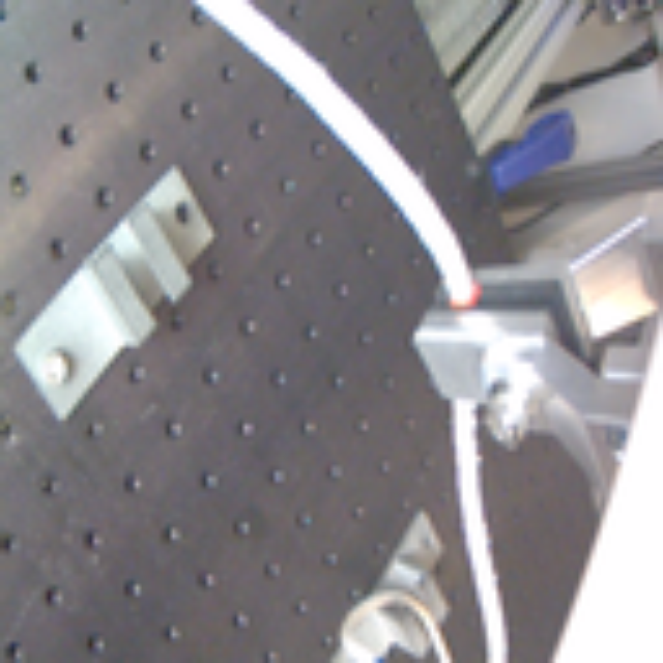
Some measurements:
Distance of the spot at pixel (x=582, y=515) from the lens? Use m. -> Somewhere near 0.448 metres.
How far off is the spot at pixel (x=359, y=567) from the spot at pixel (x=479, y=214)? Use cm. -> Around 18.6 centimetres.
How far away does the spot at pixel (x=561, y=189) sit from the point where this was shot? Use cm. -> 75.0 centimetres from the camera.
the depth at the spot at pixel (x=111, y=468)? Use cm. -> I'd say 21.2 centimetres.
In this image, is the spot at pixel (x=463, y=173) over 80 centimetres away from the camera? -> Nope
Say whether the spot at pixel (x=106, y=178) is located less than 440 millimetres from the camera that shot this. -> Yep
